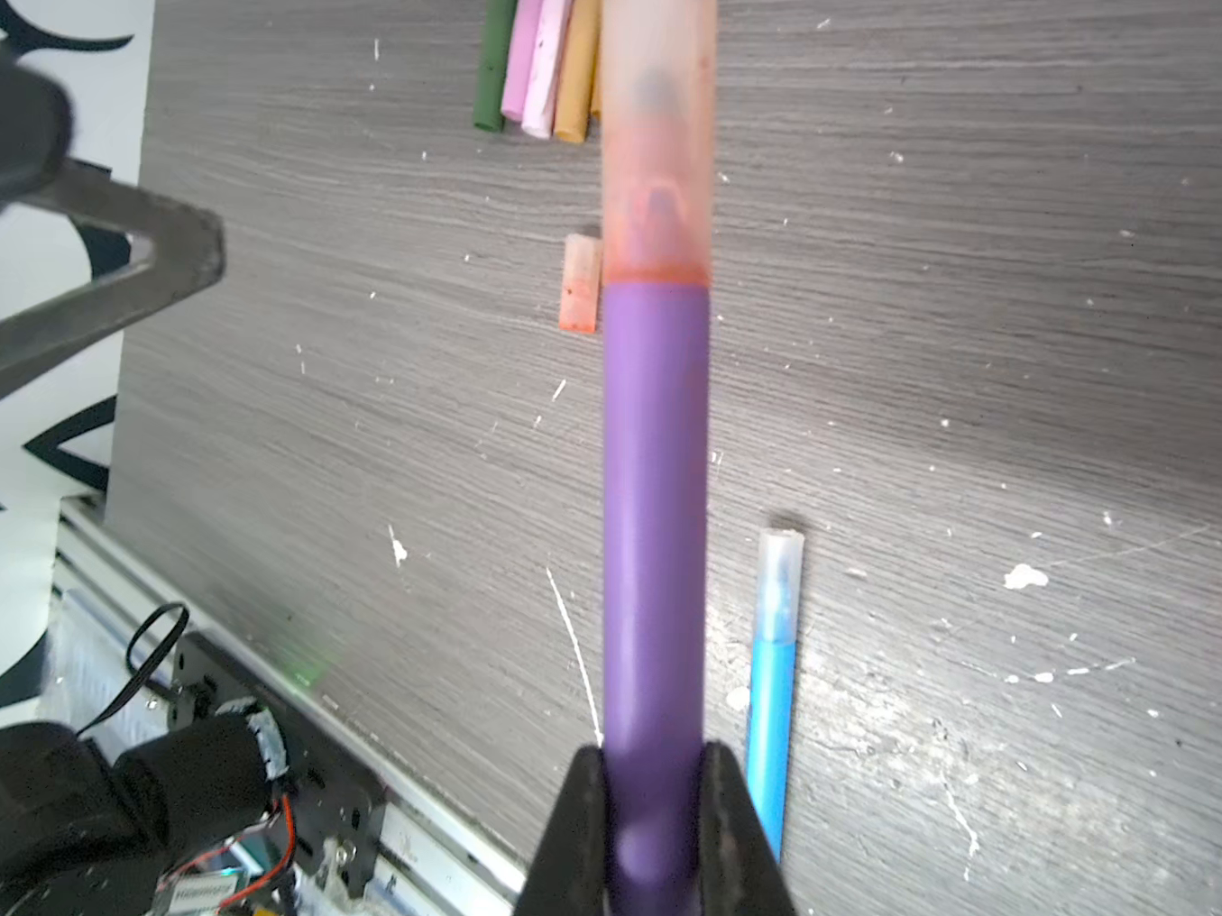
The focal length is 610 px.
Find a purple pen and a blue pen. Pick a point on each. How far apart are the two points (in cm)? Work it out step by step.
Purple pen: at (656, 23), depth ≈ 7.6 cm
Blue pen: at (783, 545), depth ≈ 21.4 cm
Difference in the image plane ≈ 9.6 cm
Depth difference = 21.4 - 7.6 = 13.8 cm
Straight-line distance = √(difference in the image plane² + depth difference²) = √(9.6² + 13.8²) = 16.8 cm
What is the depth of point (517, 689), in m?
0.287
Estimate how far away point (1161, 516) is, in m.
0.171
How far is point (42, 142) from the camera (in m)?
0.094
